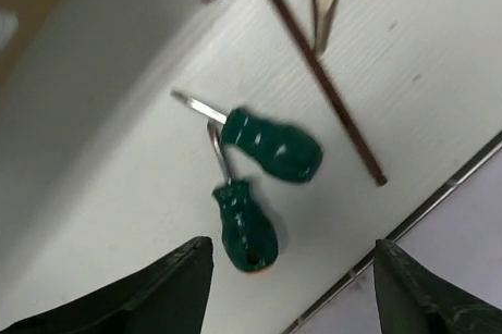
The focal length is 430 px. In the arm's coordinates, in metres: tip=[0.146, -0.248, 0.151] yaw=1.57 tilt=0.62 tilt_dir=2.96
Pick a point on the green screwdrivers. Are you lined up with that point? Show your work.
Green screwdrivers: at (277, 148)
Spot straight below the gripper: (274, 177)
Offset right in the image ~ 0.002 m
Offset up in the image ~ 0.018 m
Image right, in the arm's axes = (cos(yaw), sin(yaw)) = (cos(1.57), sin(1.57)) = (0.001, 1.000)
Image up, in the arm's axes = (-sin(yaw), cos(yaw)) = (-1.000, 0.001)
Move = offset right * image right + offset up * image up = 0.002 * (0.001, 1.000) + 0.018 * (-1.000, 0.001) = (-0.018, 0.002) m
Target = tip + move = (0.146, -0.248) + (-0.018, 0.002) = (0.128, -0.246) m
Distance to move = sqrt((-0.018)**2 + 0.002**2) = 0.018 m
Lined up (within 0.02 m)? 0.018 < 0.02, so yes
